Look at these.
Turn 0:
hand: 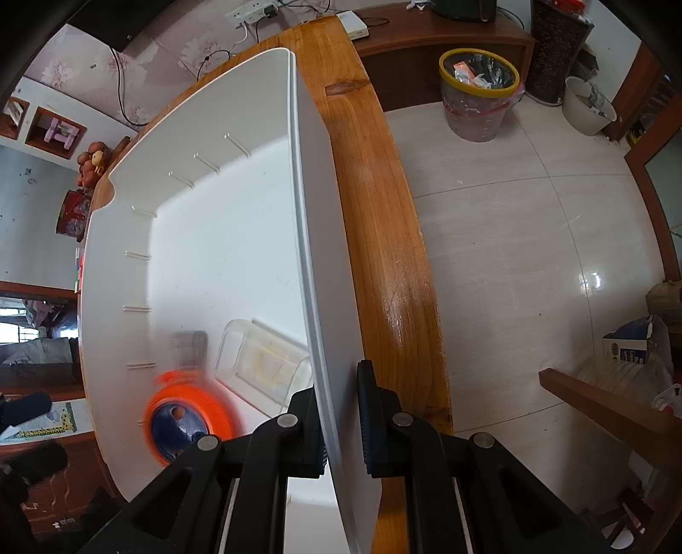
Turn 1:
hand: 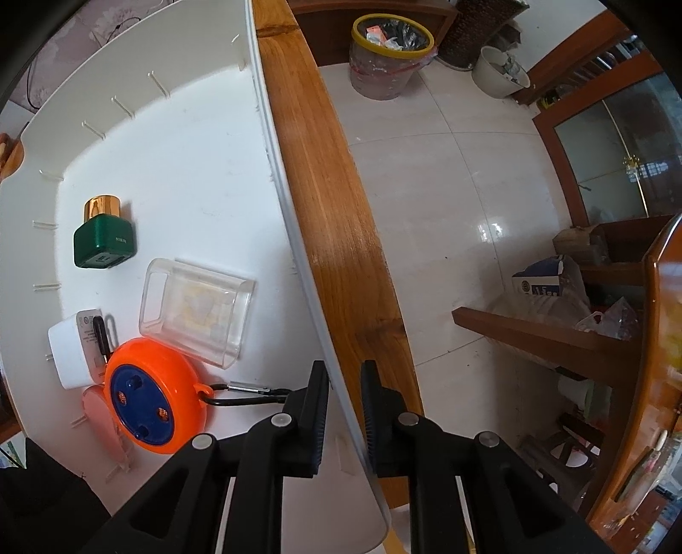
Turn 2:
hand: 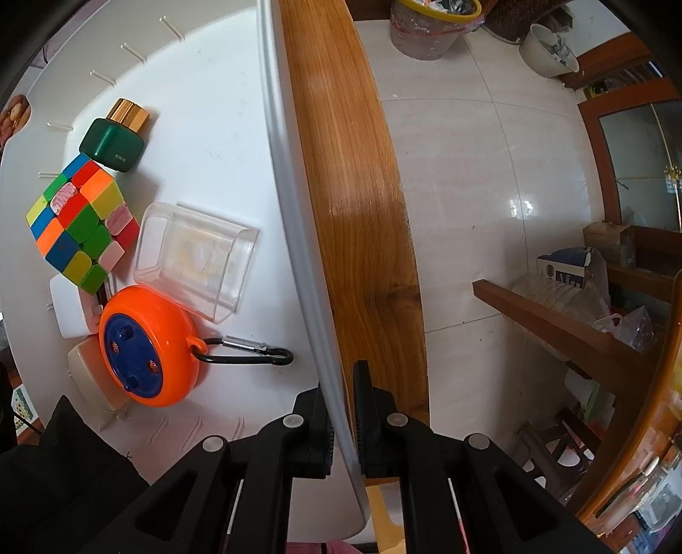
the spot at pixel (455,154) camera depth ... 71.7cm.
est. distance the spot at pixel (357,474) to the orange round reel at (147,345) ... 11.9cm.
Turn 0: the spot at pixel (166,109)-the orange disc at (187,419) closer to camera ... The orange disc at (187,419).
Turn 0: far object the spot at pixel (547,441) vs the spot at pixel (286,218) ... The spot at pixel (547,441).
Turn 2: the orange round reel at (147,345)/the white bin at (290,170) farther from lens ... The orange round reel.
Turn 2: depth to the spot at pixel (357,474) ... 6.8cm.
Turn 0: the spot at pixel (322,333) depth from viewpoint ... 7.9cm.
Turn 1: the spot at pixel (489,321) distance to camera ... 66.6cm.
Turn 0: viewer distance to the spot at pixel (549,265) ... 66.5cm.
